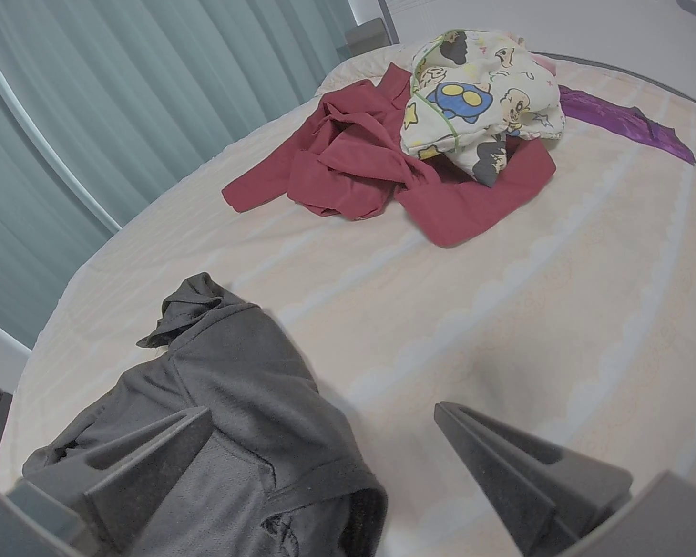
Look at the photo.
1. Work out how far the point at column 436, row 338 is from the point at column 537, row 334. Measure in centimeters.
5.7cm.
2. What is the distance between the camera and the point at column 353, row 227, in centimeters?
22.6cm.
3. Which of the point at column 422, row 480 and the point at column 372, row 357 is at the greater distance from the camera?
The point at column 372, row 357.
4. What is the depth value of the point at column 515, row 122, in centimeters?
16.2cm.
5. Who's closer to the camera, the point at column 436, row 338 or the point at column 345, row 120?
The point at column 436, row 338.
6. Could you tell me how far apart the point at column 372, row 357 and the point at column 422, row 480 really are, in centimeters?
7.0cm.
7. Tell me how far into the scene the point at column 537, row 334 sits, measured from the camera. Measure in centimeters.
11.7cm.
